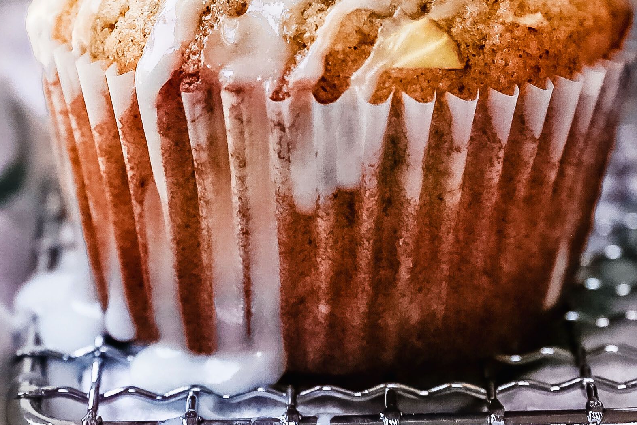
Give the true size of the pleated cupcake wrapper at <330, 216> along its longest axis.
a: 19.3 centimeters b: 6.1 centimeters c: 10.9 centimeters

b: 6.1 centimeters

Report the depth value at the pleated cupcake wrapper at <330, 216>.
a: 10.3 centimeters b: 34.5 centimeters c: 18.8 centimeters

b: 34.5 centimeters

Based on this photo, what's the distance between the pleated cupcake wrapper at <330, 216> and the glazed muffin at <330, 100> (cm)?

1.6 centimeters

